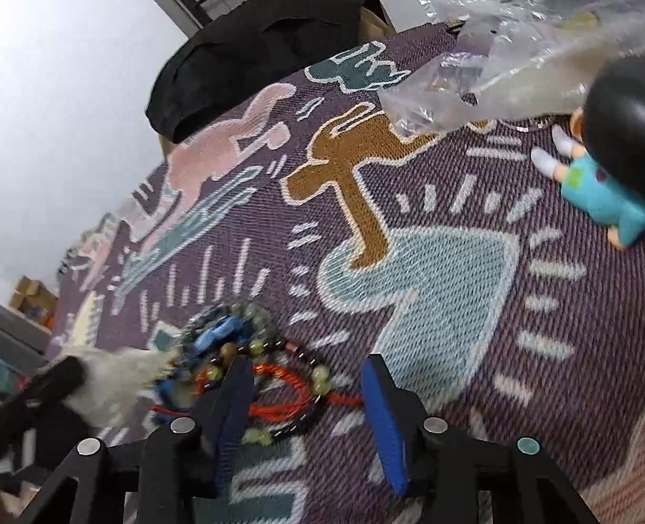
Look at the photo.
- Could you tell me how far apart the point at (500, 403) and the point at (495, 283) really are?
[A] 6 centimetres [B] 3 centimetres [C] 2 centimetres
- [A]
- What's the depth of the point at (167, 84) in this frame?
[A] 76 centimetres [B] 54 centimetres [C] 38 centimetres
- [B]
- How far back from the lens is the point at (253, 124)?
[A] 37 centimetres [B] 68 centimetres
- [A]
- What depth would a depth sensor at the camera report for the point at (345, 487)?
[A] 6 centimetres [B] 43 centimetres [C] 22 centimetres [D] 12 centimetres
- [D]
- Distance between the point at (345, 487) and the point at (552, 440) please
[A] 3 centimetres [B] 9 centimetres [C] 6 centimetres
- [B]
